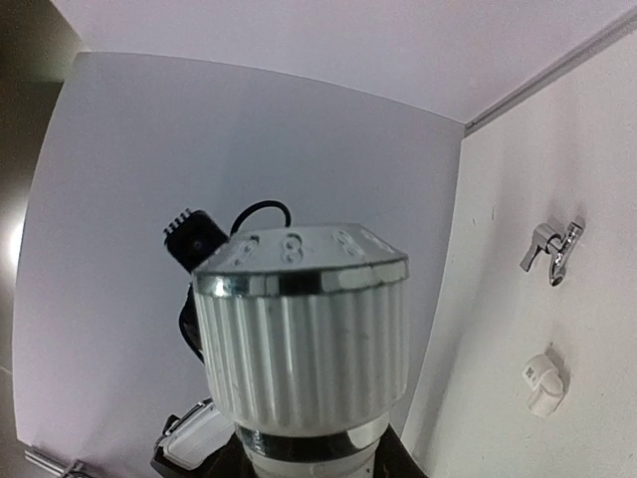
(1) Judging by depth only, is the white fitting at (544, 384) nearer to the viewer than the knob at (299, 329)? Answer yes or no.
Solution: No
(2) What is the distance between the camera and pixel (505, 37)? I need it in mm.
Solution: 406 millimeters or so.
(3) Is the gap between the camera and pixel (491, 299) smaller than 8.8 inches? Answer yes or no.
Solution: No
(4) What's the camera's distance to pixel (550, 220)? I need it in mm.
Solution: Approximately 376 millimeters.
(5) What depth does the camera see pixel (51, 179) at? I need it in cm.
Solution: It's roughly 63.4 centimeters from the lens.
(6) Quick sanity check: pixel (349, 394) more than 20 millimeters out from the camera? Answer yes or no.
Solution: Yes
